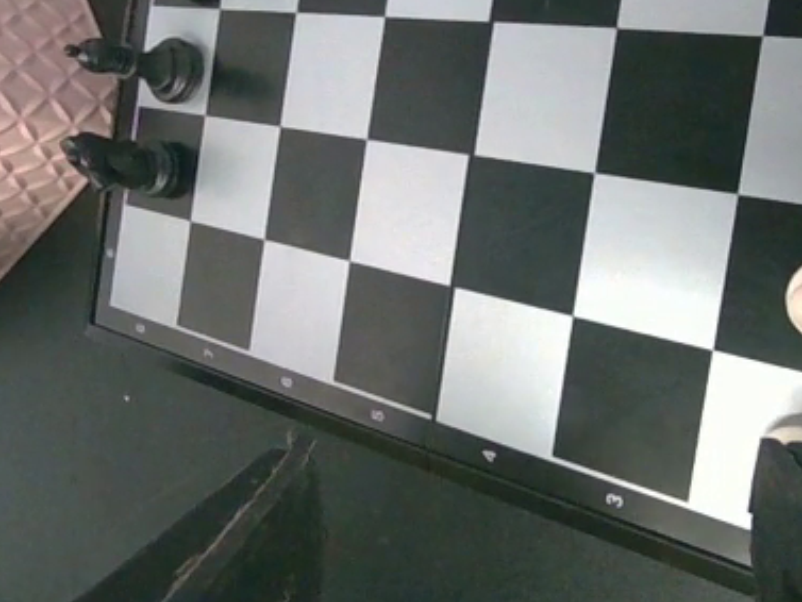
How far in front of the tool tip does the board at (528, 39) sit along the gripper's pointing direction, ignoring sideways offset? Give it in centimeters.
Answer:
11.6 cm.
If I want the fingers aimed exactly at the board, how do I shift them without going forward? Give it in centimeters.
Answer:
Left: 0.1 cm and up: 2.1 cm.
